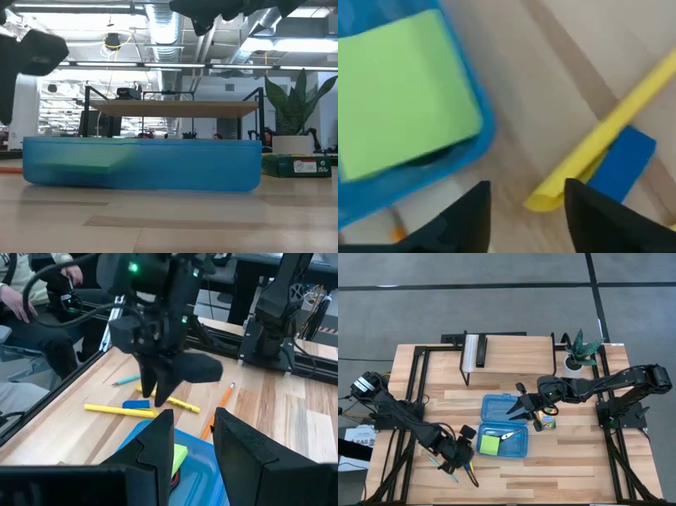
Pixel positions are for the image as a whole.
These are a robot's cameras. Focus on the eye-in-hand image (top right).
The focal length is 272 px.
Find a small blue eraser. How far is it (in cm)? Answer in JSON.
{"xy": [625, 162], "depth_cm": 14.2}
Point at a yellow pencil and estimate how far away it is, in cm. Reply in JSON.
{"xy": [625, 113], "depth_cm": 14.2}
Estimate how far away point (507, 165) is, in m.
0.160
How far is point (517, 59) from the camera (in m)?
0.162
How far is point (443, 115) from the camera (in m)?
0.141
